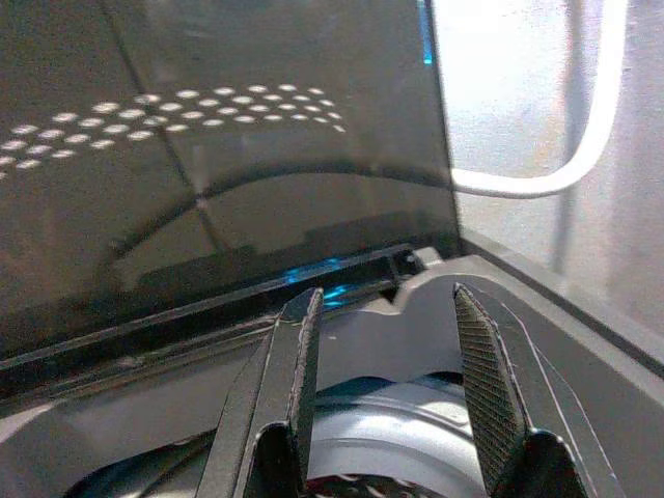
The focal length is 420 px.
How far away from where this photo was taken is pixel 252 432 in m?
0.07

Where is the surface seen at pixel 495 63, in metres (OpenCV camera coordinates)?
(0.183, -0.211, 0.481)

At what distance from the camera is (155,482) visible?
0.33 m

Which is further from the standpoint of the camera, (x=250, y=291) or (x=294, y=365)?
(x=250, y=291)

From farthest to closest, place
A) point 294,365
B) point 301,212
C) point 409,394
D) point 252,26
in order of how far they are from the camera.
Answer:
point 409,394, point 301,212, point 252,26, point 294,365

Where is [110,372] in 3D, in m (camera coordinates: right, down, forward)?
(-0.153, 0.085, 0.286)

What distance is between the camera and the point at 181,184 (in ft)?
0.93

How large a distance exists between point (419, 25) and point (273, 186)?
0.473 feet

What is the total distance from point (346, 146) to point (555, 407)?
0.25 metres

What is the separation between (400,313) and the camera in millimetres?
311

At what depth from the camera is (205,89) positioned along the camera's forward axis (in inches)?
10.34

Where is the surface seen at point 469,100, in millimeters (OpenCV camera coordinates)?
(155, -171, 487)

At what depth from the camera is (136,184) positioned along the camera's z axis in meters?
0.28

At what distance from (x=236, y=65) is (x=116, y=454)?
0.28 meters

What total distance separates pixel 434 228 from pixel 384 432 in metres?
0.18

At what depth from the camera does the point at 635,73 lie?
20.61 inches

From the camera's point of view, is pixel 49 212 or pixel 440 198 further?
pixel 440 198

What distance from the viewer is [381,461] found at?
35.8 cm

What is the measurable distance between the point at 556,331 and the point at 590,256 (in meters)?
0.45

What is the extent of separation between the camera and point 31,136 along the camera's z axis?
0.25m

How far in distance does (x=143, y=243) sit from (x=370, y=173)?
0.17 m

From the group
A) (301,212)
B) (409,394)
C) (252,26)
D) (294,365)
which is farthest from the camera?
(409,394)
